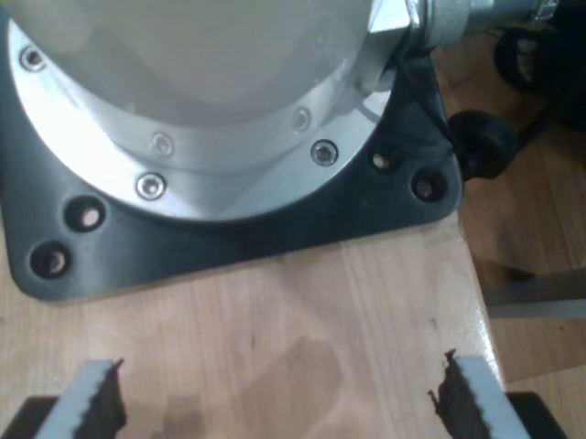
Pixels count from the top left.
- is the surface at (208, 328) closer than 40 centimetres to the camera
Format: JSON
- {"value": true}
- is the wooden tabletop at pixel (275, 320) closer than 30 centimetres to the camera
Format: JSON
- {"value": true}
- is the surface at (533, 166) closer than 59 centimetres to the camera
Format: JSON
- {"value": false}
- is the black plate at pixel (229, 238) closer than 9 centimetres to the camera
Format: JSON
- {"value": false}
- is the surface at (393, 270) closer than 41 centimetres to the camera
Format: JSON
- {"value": true}
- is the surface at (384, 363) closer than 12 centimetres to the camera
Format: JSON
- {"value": false}
